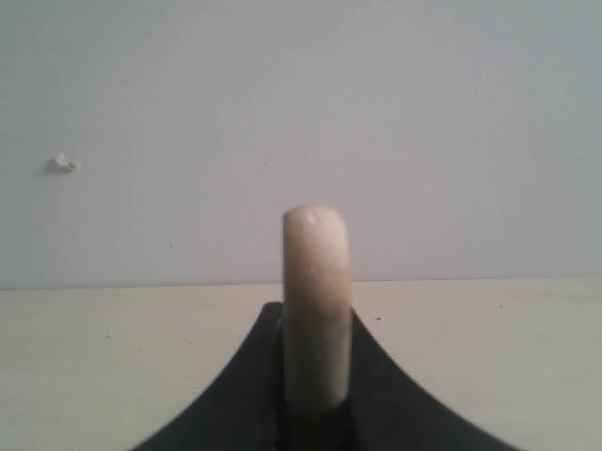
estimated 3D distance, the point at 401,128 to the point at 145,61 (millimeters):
216
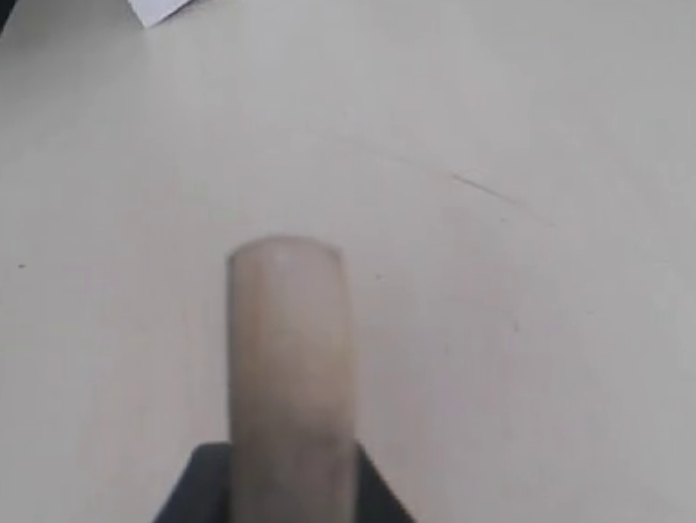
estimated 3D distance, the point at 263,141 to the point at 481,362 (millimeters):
235
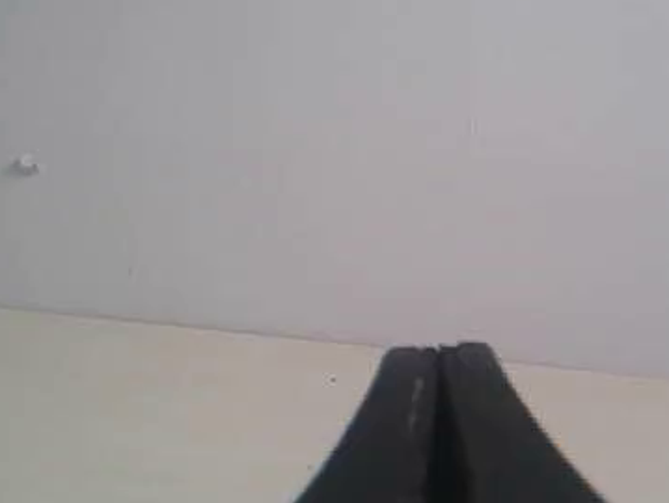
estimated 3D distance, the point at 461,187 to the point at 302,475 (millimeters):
233
